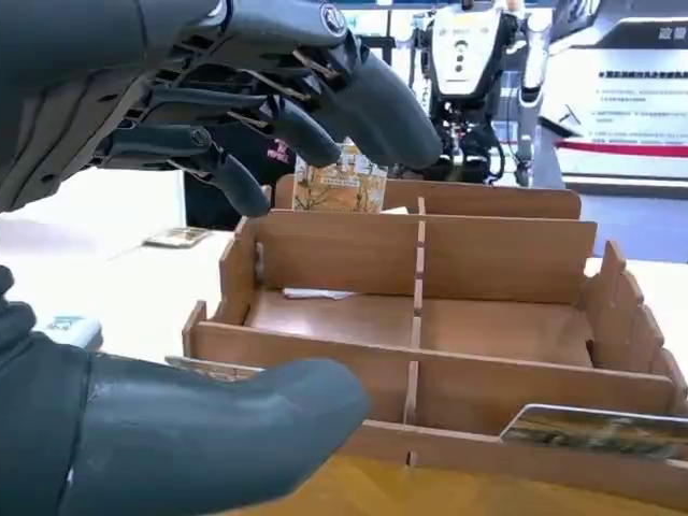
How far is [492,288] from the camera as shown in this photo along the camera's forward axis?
0.29 m

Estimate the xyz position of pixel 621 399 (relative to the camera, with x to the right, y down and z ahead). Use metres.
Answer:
(0.116, 0.059, 0.200)

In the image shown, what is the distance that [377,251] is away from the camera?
281 millimetres

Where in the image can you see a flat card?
[211, 369]

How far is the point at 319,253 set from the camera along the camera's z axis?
282 mm

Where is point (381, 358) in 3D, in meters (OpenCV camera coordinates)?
(0.016, 0.044, 0.204)

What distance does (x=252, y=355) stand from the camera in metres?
0.20

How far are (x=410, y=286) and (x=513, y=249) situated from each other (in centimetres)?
6.5

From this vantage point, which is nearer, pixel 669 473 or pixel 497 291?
pixel 669 473

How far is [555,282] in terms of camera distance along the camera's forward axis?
0.963 feet

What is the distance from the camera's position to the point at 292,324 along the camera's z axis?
267mm

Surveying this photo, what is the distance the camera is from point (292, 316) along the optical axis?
27.3 centimetres

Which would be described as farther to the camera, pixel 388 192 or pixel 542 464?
pixel 388 192

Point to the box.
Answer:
(424, 324)

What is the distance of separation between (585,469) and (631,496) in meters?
0.02

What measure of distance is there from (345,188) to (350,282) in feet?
0.19

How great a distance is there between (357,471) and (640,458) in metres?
0.10

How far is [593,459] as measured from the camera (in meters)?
0.17
